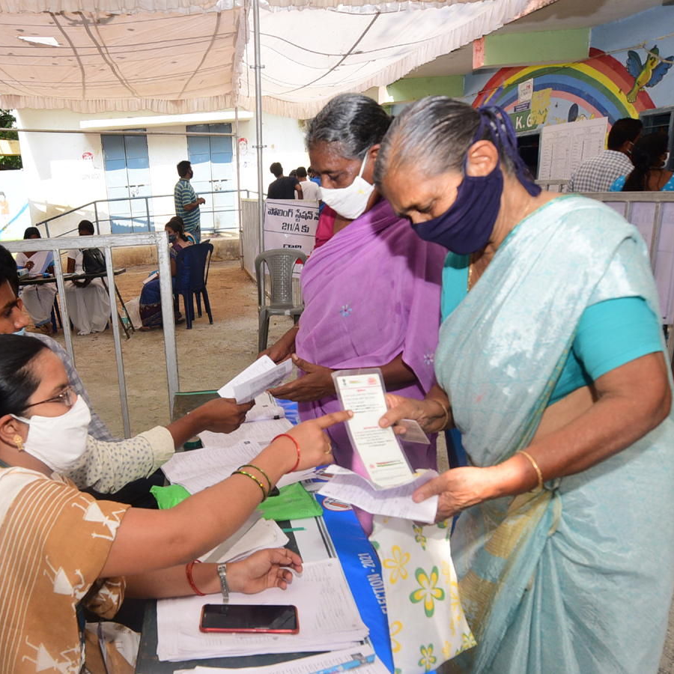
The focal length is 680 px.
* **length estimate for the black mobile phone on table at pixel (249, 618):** 5.8in.
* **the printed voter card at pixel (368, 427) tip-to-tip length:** 7.6in.
